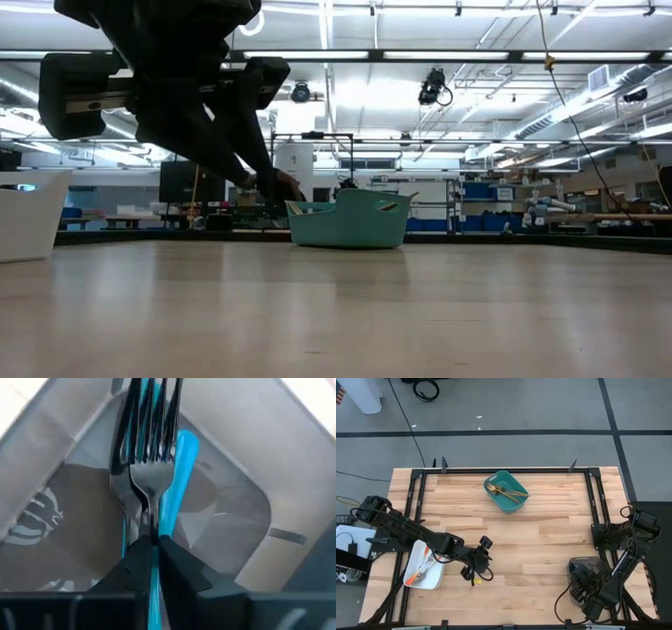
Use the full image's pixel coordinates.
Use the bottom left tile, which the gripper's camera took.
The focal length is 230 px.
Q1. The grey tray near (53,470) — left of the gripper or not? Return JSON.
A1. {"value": true}

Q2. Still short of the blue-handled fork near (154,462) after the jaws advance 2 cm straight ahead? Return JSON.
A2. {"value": false}

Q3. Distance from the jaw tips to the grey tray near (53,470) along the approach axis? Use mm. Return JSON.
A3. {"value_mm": 16}

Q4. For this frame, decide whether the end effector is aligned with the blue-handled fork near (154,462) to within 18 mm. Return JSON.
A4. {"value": false}

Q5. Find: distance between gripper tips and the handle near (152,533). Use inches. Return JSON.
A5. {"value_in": 0.3}

